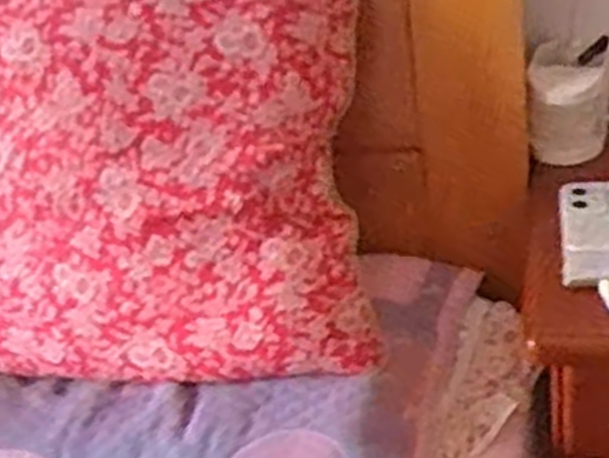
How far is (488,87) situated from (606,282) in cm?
35.1

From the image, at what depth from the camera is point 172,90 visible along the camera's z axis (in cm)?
89.9

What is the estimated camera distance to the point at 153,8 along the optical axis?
0.904 meters

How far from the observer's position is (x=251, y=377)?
2.986 ft

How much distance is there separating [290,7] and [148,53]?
13.9cm

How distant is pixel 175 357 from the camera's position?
924mm

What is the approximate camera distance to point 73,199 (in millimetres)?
954

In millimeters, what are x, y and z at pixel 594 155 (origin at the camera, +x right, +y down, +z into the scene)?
(326, -84, 1026)

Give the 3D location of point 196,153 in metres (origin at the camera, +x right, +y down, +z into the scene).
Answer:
(-0.099, -0.069, 0.909)

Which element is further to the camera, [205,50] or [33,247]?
[33,247]

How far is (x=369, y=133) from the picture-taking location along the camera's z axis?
3.323 feet

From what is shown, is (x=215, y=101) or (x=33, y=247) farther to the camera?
(x=33, y=247)

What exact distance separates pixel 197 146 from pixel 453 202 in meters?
0.354

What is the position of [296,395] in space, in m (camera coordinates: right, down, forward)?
(-0.007, 0.158, 0.885)

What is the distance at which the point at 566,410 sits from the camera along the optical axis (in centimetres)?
86.0

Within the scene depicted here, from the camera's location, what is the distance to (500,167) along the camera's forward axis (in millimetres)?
1125

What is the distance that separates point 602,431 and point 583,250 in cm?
18.8

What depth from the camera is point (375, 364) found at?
2.922 feet

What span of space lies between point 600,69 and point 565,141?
0.088 m

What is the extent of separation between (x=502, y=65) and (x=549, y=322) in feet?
1.202
